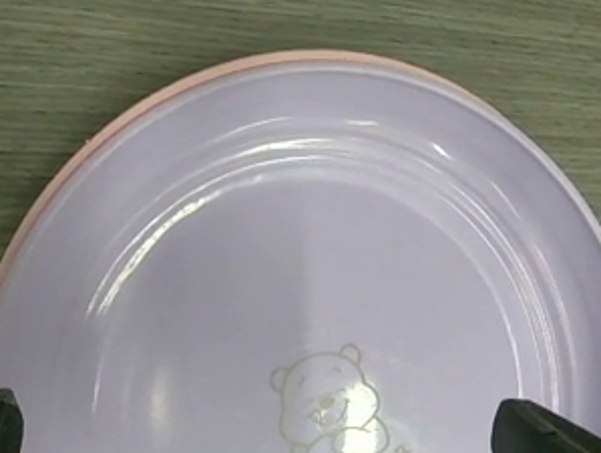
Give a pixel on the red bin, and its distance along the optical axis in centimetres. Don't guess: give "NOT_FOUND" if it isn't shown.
NOT_FOUND

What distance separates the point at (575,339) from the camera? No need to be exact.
25 centimetres.

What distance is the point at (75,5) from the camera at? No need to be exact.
22 centimetres.

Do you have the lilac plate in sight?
Yes.

